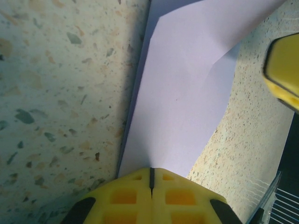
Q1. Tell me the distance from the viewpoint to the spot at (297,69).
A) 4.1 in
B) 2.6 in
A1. B

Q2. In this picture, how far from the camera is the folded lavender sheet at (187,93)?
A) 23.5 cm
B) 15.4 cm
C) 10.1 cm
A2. C

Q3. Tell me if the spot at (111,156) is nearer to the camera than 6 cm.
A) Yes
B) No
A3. B

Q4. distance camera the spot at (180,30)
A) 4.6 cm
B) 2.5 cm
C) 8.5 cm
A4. C

